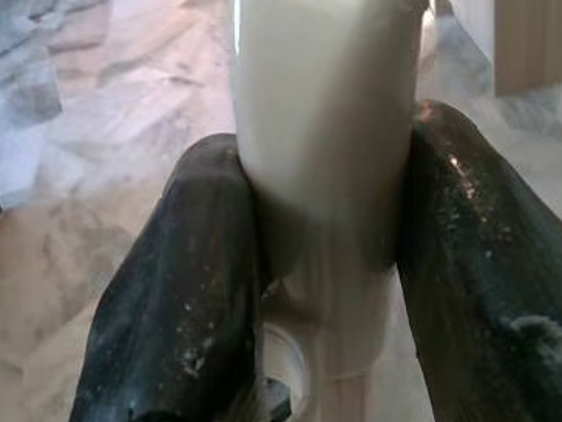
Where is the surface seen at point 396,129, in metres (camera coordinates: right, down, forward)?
(0.013, -0.009, 0.071)

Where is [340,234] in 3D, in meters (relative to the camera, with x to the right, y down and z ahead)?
(0.007, 0.003, 0.078)

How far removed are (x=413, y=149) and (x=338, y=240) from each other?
0.047ft

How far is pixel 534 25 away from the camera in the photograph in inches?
46.68

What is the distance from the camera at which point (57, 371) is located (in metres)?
1.062

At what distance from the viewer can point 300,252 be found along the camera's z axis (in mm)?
82

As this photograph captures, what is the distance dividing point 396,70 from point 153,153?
1409 millimetres

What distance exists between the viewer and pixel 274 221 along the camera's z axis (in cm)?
8.0

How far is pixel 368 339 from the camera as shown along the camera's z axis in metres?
0.101

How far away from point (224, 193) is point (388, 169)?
0.064 ft

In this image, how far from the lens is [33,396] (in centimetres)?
104.1

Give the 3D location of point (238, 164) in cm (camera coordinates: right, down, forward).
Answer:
(-0.6, -0.6, 8.1)

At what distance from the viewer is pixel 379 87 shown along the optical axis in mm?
66

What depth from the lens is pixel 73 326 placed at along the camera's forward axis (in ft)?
3.692

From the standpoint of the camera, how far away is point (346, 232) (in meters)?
0.078
